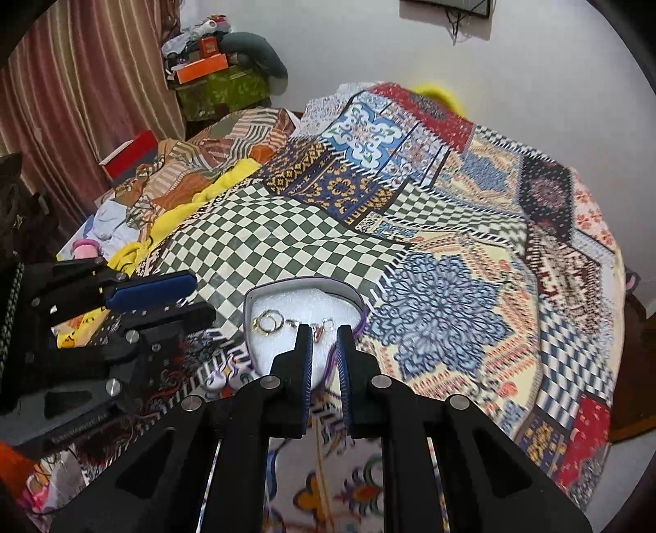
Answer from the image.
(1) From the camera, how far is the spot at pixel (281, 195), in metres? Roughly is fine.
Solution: ~0.35 m
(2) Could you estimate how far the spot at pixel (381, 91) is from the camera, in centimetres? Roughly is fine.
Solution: ~44 cm
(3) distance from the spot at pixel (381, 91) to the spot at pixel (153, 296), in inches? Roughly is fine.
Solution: ~22 in
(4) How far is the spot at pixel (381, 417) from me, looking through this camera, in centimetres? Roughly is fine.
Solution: ~7 cm
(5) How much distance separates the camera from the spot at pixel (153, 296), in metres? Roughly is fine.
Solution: ~0.12 m
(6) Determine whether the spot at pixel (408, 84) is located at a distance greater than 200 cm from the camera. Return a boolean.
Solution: false
